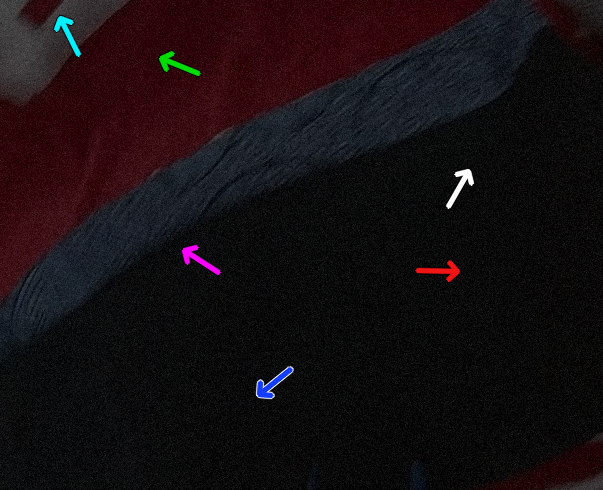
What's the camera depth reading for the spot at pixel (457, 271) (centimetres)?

13.7 centimeters

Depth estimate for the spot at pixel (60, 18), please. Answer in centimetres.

24.8 centimeters

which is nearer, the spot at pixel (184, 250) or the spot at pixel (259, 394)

The spot at pixel (259, 394)

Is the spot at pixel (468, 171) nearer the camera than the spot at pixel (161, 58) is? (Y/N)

Y

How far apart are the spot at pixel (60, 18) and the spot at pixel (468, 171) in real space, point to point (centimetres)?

23.6 centimeters

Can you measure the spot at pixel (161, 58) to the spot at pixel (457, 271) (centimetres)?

23.1 centimeters

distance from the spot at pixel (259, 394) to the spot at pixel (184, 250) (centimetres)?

6.1 centimeters

